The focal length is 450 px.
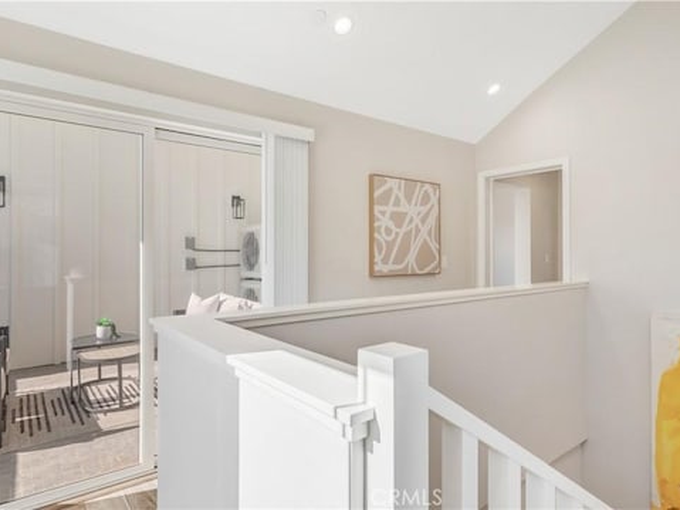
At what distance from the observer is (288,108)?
125 inches

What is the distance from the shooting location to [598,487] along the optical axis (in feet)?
11.0

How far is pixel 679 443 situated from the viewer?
2904 millimetres

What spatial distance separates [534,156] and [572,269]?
1.01 m

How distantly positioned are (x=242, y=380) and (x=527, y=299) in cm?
228

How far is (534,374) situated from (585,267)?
1.12 meters

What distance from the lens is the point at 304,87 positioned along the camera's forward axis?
3.14 m

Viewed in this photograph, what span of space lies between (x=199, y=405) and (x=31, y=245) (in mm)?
1828

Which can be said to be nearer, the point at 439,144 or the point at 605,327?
the point at 605,327

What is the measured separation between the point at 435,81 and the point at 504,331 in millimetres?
2033

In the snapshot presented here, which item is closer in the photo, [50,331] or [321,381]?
[321,381]

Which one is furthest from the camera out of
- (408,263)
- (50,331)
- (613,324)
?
(408,263)

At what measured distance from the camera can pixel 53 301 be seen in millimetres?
2532

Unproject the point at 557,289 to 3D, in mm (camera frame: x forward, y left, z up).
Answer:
(3077, -1516, -237)

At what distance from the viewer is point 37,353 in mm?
2508

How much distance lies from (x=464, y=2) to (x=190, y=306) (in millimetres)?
2659

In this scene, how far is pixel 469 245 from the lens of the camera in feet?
14.4

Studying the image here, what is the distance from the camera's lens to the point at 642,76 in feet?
10.3

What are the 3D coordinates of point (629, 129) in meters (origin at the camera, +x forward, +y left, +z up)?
(3.20, -2.11, 0.91)

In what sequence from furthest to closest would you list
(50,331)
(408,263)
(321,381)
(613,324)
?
(408,263) > (613,324) > (50,331) > (321,381)

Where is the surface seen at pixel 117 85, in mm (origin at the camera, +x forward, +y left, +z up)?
(2470, 1217, 924)

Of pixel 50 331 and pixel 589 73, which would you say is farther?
pixel 589 73

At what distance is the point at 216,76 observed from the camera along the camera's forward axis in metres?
2.83
